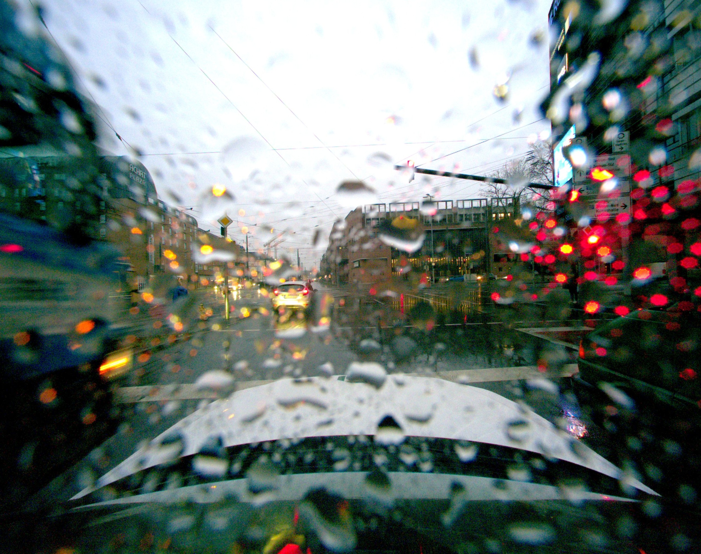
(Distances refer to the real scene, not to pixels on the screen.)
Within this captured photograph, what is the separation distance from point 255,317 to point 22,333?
9.94 meters

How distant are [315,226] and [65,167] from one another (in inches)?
798

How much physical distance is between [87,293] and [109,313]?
0.62ft

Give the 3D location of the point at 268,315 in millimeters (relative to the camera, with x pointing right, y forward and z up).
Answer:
(-3559, 10768, -1618)

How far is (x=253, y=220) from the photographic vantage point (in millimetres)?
10956

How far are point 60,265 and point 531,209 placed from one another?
16199 mm

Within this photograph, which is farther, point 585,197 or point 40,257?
point 585,197

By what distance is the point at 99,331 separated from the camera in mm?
1744

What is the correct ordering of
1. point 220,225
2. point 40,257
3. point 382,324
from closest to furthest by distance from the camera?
point 40,257, point 382,324, point 220,225

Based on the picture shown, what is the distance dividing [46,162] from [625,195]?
17.4 metres

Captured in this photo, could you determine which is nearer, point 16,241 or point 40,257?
point 16,241

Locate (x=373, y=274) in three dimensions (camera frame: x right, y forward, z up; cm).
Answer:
(453, 6661, 15)

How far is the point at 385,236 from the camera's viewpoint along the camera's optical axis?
218ft

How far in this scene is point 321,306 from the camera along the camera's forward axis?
1106 centimetres

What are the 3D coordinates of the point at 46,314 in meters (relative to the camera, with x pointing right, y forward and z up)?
(-1.79, 1.52, -0.22)

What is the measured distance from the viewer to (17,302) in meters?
1.39

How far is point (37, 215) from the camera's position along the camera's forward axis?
153cm

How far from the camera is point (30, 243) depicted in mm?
1432

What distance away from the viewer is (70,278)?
64.4 inches

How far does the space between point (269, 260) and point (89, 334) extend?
32.6 ft

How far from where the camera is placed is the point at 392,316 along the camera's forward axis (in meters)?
10.1

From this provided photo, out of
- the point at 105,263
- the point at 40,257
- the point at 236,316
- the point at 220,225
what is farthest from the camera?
the point at 236,316

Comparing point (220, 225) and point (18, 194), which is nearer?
point (18, 194)
